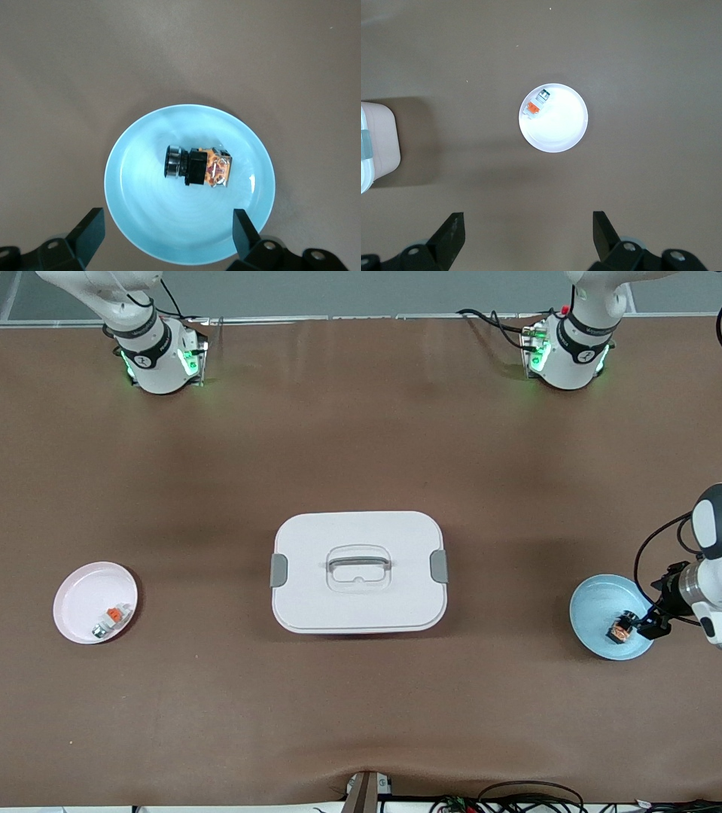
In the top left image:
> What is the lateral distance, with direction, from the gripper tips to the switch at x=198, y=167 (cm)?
2.6 centimetres right to line up with the switch at x=198, y=167.
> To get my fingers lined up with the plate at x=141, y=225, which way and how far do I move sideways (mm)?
Roughly 39 millimetres left for the plate at x=141, y=225.
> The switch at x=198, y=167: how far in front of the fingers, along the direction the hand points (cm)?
Looks like 5.9 centimetres.
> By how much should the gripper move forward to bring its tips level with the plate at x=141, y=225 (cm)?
About 9.4 centimetres.
